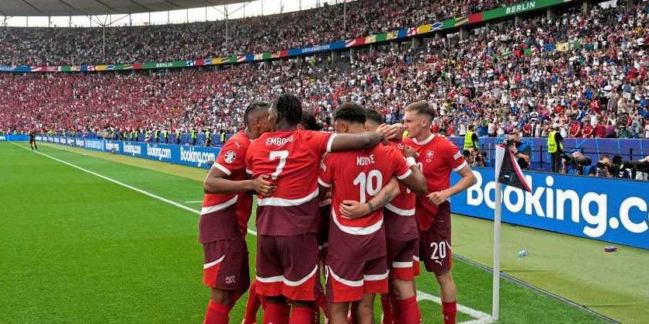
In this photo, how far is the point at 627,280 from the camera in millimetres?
7087

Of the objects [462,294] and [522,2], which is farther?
[522,2]

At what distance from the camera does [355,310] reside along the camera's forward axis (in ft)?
13.5

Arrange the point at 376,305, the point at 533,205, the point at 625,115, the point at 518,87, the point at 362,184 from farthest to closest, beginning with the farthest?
the point at 518,87 > the point at 625,115 > the point at 533,205 > the point at 376,305 > the point at 362,184

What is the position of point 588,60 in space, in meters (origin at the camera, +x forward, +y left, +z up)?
(24.45, -11.78, 4.56)

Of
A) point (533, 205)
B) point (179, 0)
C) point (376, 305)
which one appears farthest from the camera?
point (179, 0)

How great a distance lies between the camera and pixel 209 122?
174 ft

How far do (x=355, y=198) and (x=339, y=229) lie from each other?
25 cm

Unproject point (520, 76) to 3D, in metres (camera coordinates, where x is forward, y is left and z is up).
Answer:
(26.81, -9.57, 4.20)

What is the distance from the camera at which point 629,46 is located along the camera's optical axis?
23.2 meters

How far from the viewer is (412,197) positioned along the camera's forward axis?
14.4 ft

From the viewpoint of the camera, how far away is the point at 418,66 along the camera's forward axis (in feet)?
119

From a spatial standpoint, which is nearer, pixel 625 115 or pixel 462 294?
pixel 462 294

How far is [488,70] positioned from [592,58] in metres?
6.18

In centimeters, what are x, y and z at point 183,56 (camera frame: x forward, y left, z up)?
(6444, 1660, 1251)

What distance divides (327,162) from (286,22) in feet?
183

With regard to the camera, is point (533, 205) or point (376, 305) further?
point (533, 205)

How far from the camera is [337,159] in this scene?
3.94 meters

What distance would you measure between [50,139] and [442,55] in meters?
45.9

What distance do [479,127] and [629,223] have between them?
16085 millimetres

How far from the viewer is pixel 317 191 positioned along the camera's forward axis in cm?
396

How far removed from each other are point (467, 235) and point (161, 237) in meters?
5.47

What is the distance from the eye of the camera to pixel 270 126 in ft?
14.2
